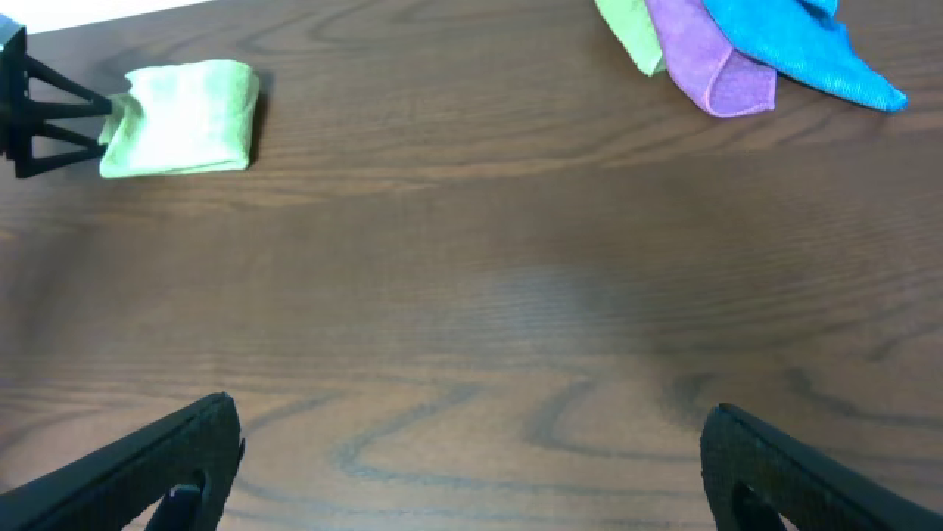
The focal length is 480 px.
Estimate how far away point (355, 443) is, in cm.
34.0
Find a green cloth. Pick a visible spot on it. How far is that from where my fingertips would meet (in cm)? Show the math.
Where the fingertips would meet: pixel (466, 439), depth ≈ 9.5 cm
Green cloth: pixel (179, 124), depth ≈ 47.4 cm
Ahead = object depth - fingertip depth = 47.4 - 9.5 = 37.9 cm
Right of the fingertips ≈ -28.8 cm
Down from the fingertips ≈ -17.3 cm
Distance = sqrt(ahead^2 + right^2 + down^2) = sqrt(37.9^2 + (-28.8)^2 + (-17.3)^2) = 50.6 cm
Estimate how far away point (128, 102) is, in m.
0.49
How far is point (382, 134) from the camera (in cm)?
46.8
